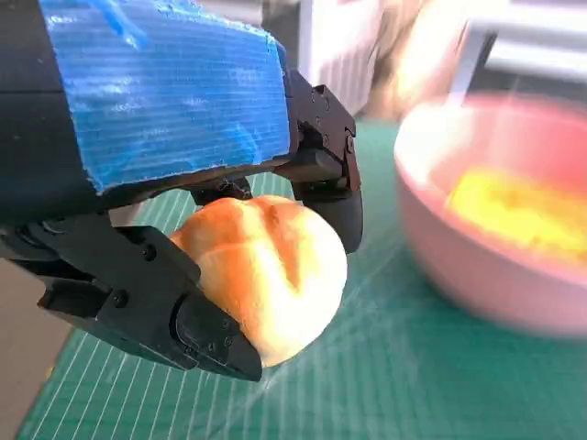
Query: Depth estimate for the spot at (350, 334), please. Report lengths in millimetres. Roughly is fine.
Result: 238 mm
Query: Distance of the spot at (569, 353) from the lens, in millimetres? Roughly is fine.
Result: 234 mm
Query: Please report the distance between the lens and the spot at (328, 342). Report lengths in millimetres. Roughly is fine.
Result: 232 mm
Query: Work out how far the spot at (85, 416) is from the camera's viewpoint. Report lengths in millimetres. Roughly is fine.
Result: 189 mm
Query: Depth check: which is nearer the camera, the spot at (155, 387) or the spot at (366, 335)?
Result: the spot at (155, 387)
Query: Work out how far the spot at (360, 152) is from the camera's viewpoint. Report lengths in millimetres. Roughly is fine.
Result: 428 mm
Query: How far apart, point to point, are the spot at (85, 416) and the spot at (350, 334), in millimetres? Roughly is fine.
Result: 159 mm
